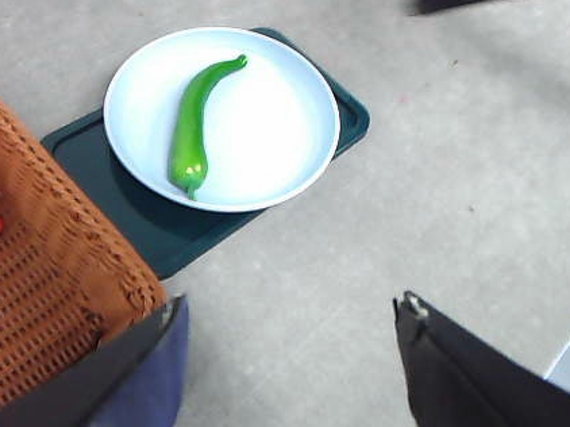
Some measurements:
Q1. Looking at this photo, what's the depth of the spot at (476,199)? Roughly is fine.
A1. The spot at (476,199) has a depth from the camera of 55 cm.

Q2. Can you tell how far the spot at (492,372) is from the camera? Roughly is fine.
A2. The camera sees the spot at (492,372) at a depth of 9 cm.

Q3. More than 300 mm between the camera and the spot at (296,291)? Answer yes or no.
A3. yes

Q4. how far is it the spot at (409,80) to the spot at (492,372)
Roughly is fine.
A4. The vector from the spot at (409,80) to the spot at (492,372) has a length of 55 cm.

